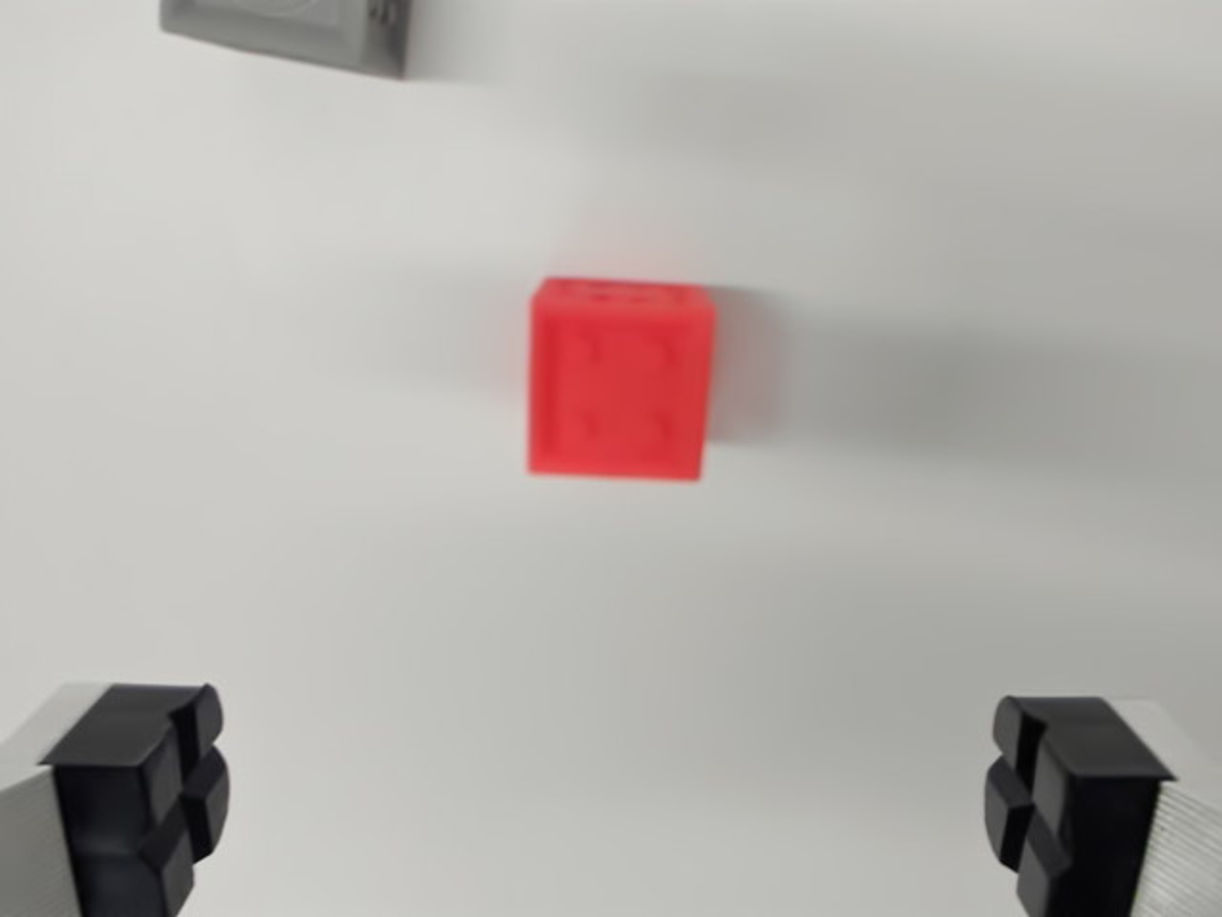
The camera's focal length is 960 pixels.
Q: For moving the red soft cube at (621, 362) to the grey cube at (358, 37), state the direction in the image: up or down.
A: up
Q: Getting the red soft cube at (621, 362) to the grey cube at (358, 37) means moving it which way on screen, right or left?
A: left
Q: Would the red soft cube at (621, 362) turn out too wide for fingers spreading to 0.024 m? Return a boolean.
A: true
